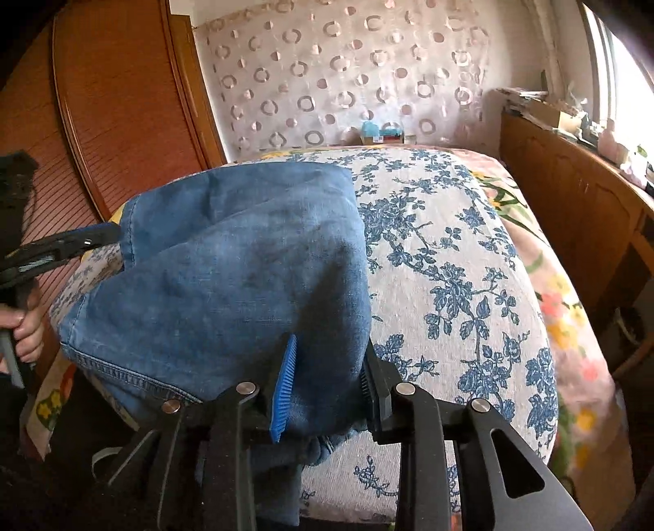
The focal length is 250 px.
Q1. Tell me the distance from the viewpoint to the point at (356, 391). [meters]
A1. 0.096 meters

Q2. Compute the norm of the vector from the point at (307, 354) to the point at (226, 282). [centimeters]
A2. 6.8 centimeters

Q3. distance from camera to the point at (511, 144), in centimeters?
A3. 129.8 centimeters

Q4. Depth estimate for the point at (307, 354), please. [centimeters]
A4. 11.3 centimeters

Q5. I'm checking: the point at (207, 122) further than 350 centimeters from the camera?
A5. no

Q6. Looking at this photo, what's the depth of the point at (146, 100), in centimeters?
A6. 72.3 centimeters

